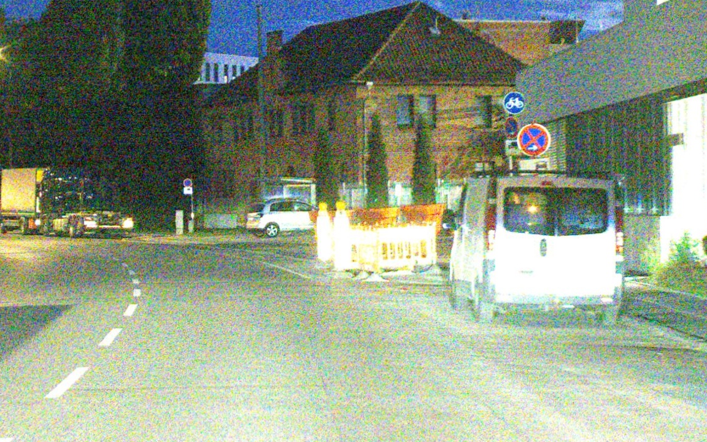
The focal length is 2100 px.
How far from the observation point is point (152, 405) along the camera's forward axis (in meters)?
16.4

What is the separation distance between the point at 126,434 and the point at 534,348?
32.4ft

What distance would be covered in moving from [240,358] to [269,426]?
6541mm

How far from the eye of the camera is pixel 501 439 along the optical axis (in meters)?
14.2

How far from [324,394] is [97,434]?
358 cm

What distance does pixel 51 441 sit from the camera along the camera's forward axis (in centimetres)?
1390

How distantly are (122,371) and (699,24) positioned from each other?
65.9 ft

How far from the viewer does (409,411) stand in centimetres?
1614

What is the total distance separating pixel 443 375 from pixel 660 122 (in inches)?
932

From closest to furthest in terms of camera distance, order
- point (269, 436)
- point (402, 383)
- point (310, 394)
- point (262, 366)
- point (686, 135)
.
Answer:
1. point (269, 436)
2. point (310, 394)
3. point (402, 383)
4. point (262, 366)
5. point (686, 135)

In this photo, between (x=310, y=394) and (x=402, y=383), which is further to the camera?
(x=402, y=383)

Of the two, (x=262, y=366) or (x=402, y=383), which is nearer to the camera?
(x=402, y=383)

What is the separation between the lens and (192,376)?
19.3 m

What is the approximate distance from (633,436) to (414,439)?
1581 millimetres

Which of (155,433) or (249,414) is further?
(249,414)

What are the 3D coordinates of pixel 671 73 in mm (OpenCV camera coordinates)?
(6049, -2784, 40277)

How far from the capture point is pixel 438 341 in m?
24.8

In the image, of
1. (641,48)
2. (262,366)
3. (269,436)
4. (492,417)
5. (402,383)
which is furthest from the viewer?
(641,48)

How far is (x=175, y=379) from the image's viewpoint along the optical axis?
19.0 meters

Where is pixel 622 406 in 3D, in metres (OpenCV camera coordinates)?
(2.14, 1.46, 16.76)

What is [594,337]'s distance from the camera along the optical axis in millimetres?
26126

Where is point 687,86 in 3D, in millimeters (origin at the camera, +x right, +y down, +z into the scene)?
(6127, -2450, 38778)

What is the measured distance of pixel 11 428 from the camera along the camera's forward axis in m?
14.8
